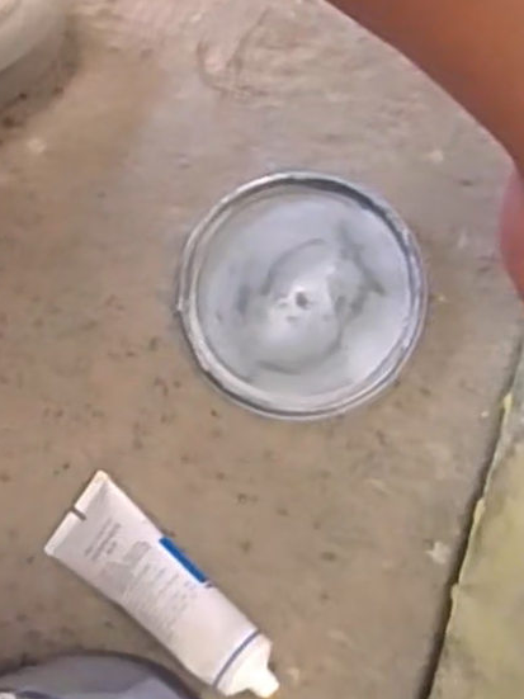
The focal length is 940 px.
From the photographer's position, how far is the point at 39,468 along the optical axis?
557 millimetres

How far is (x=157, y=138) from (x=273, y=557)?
262 millimetres

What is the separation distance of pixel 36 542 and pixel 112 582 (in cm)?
5.9

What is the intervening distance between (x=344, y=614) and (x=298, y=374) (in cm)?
13.4

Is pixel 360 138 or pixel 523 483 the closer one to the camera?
pixel 523 483

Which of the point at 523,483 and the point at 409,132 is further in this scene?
the point at 409,132

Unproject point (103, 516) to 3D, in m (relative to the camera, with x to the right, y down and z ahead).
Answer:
(-0.088, 0.093, 0.534)

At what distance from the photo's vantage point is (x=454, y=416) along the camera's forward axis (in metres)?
0.534

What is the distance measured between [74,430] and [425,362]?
208 millimetres

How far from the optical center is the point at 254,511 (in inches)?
21.16

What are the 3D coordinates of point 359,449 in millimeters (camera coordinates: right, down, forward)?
(56, 57, 537)

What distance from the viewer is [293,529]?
53.3cm

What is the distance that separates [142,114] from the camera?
1.929 feet

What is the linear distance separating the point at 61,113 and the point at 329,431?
261mm

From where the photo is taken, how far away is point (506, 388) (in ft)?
1.750

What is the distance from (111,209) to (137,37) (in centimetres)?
12.1

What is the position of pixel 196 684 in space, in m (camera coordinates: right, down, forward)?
(-0.035, 0.180, 0.520)

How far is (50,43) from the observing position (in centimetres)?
58.9

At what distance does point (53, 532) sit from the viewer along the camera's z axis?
548 mm

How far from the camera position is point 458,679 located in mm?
491
